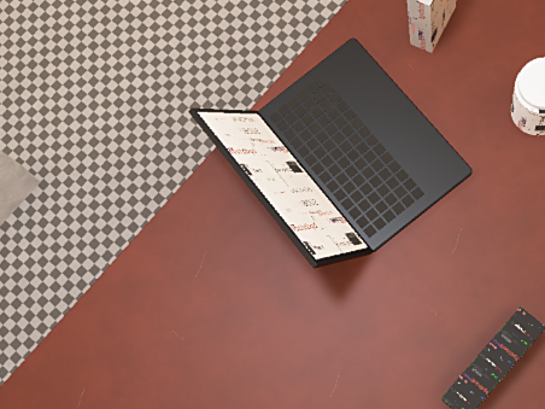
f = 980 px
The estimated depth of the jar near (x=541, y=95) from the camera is 1.4 m.
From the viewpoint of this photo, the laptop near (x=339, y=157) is 1.6 m away.
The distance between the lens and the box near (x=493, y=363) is 1.4 m.
